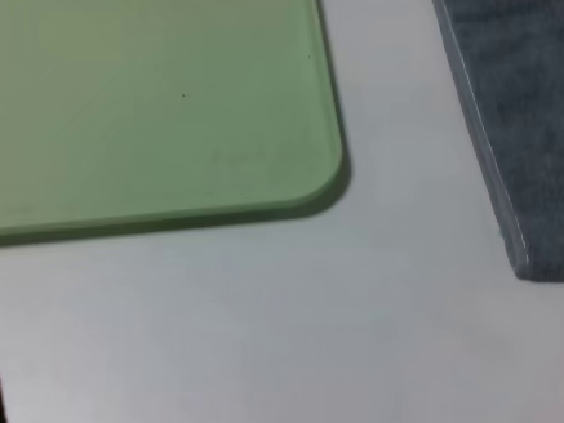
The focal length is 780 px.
camera range to the tray at pixel (107, 50):
18.4 inches
the spot at (547, 157) camera range:
16.7 inches
viewer distance to the spot at (238, 221):
16.1 inches
the spot at (475, 138) camera distance:
17.1 inches
